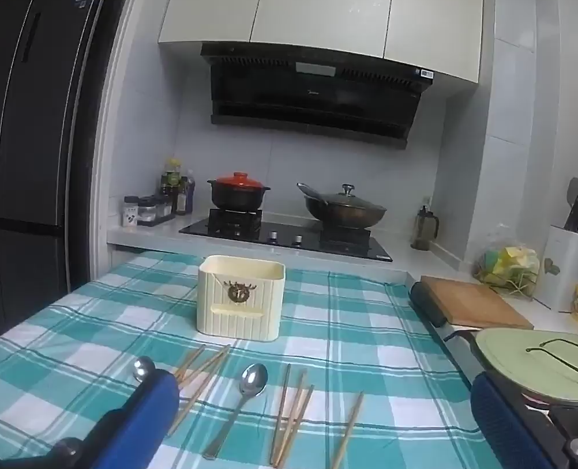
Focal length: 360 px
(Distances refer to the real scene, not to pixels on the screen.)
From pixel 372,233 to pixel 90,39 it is 56.6 inches.
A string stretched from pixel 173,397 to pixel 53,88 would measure 52.8 inches.
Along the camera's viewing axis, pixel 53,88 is 39.1 inches out.
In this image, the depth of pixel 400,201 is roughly 62.5 inches.
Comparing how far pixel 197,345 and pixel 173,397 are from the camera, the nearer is pixel 173,397.
